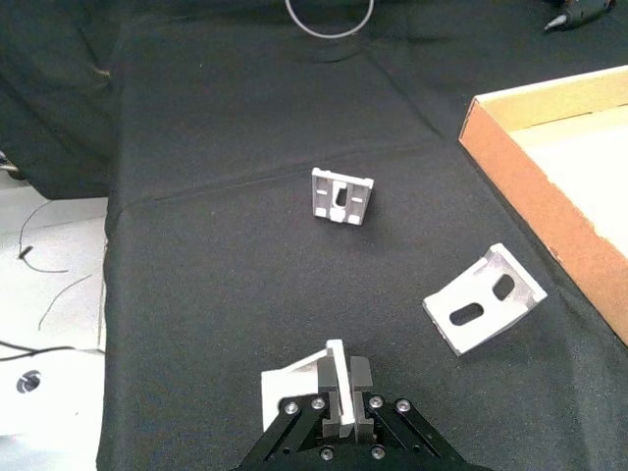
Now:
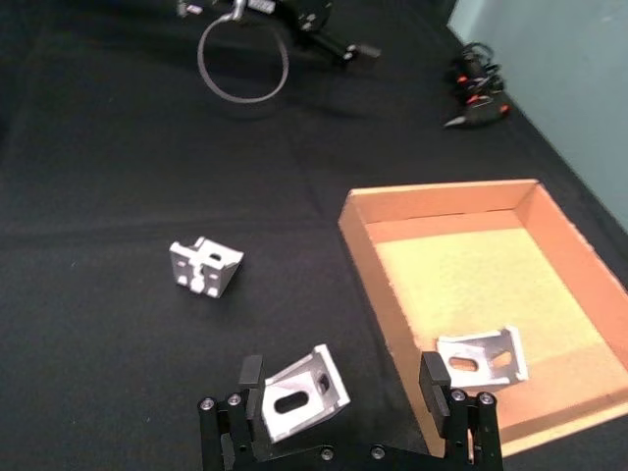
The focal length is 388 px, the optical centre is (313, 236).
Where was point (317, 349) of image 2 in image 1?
[493, 249]
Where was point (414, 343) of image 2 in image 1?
[595, 235]
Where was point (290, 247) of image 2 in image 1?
[417, 170]
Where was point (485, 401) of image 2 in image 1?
on the gripper
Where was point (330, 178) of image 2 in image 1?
[436, 100]
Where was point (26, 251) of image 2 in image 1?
[167, 208]
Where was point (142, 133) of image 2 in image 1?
[240, 89]
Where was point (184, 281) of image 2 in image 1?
[323, 212]
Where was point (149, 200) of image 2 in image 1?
[265, 147]
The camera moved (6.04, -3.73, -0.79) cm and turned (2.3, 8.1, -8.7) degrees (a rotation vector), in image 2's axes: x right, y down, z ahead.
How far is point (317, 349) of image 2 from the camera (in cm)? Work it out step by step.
Match in image 1: (493, 249)
Lens distortion: small
With the camera's turn undone = (493, 249) rotated by (-2.3, -8.1, 8.7) degrees = (426, 285)
Shift in x = 426 − 317 = 109 px
Pixels from centre = 426 − 313 = 113 px
Depth = (focal length × move right − pixels from centre × move ahead) / shift = (388 × 6.04 − 113 × (-0.79)) / 109 = (2343.52 − (-89.27)) / 109 = 2432.79 / 109 = 22.3 cm
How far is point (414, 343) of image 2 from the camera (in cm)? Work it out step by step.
Match in image 1: (595, 235)
Lens distortion: small
With the camera's turn undone = (595, 235) rotated by (-2.3, -8.1, 8.7) degrees = (515, 285)
Shift in x = 515 − 414 = 101 px
Pixels from centre = 515 − 313 = 202 px
Depth = (focal length × move right − pixels from centre × move ahead) / shift = (388 × 6.04 − 202 × (-0.79)) / 101 = (2343.52 − (-159.58)) / 101 = 2503.1 / 101 = 24.8 cm
